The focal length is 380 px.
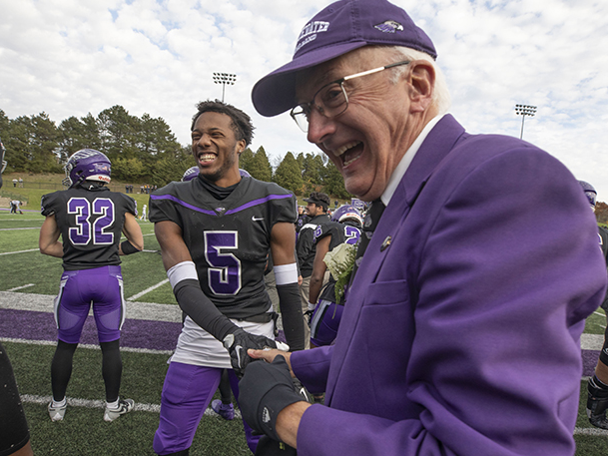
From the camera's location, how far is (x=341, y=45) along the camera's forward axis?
4.03ft

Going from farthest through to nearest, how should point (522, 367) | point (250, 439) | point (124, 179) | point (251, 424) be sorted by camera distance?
point (124, 179), point (250, 439), point (251, 424), point (522, 367)

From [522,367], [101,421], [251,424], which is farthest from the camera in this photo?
[101,421]

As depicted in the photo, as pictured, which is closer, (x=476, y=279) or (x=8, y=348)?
(x=476, y=279)

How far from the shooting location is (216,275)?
9.40 feet

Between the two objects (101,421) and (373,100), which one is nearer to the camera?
(373,100)

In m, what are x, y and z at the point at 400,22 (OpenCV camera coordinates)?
(0.31, -0.65, 1.28)

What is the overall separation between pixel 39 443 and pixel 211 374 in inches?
86.4

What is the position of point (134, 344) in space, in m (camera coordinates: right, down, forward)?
(-2.70, 1.87, 6.02)

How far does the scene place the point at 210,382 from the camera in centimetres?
261

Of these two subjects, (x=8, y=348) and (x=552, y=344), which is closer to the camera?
(x=552, y=344)

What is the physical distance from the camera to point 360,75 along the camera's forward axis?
1.25m

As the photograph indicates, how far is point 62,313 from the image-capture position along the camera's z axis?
4.11 meters

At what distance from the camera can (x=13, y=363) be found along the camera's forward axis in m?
4.83

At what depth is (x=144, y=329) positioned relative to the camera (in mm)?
6740

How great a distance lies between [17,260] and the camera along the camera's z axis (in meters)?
11.5

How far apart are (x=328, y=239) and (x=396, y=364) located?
4.22m

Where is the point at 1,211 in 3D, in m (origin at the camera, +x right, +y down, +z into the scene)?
(-25.26, -1.33, 32.55)

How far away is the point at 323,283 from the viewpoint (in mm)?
5164

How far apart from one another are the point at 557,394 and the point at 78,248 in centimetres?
463

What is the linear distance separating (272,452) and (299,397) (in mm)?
315

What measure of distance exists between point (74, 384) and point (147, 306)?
353 cm

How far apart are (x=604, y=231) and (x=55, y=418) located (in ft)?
26.6
